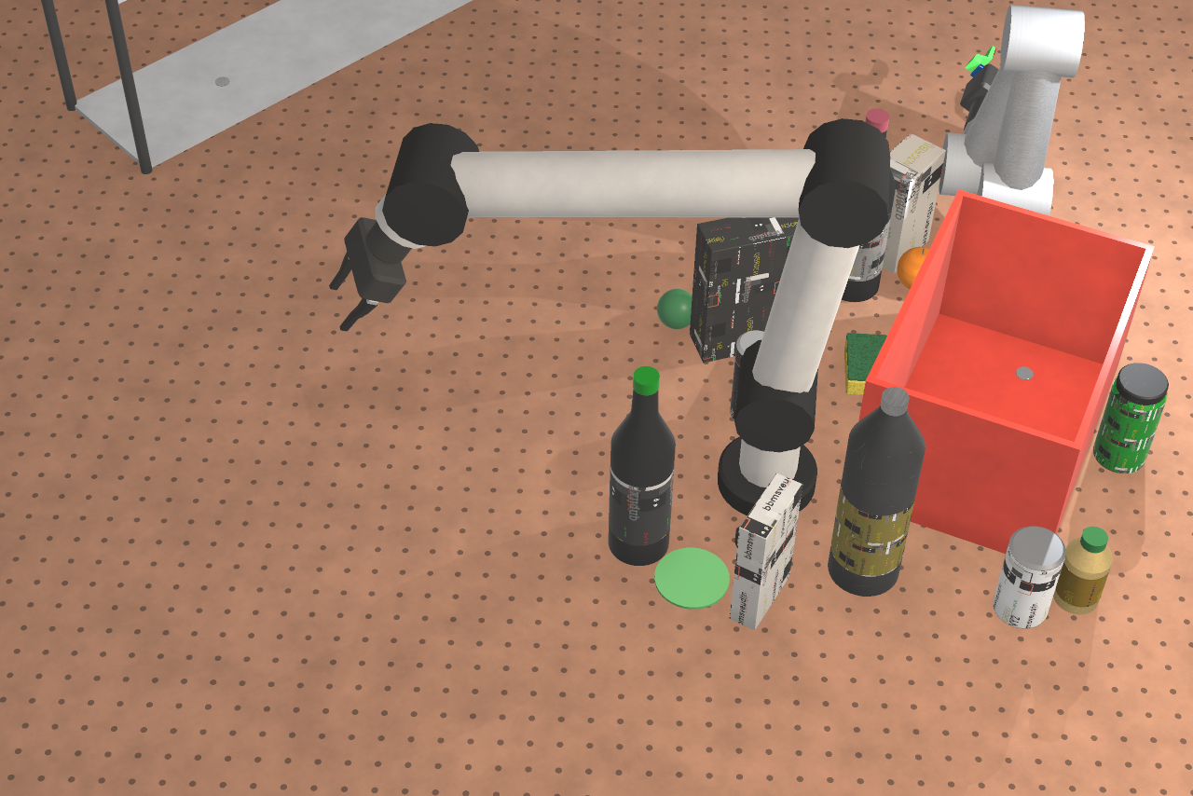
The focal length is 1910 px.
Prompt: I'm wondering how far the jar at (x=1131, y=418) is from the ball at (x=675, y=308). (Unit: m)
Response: 0.62 m.

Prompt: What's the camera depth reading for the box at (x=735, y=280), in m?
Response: 2.49 m.

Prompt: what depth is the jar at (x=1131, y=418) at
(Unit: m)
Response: 2.39 m.

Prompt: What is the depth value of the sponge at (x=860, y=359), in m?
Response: 2.56 m.

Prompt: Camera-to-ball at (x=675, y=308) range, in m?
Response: 2.60 m.

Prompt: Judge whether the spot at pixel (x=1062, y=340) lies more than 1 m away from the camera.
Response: Yes.

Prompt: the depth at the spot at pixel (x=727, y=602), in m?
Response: 2.32 m.

